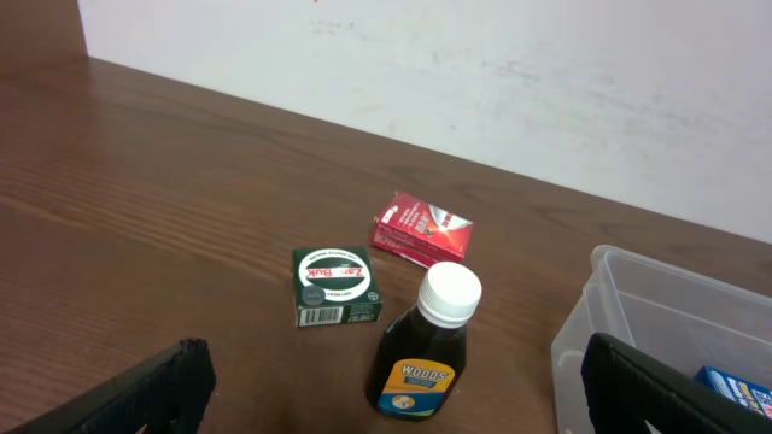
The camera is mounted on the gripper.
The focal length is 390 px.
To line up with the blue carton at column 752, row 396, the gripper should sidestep right.
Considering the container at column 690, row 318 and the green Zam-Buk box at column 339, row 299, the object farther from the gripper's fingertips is the container.
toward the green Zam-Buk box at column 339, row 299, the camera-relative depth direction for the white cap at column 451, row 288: farther
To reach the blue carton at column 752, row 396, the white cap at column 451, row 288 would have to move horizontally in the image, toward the right.
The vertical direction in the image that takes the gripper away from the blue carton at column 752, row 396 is up.
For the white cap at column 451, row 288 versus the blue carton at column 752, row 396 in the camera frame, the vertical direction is up.
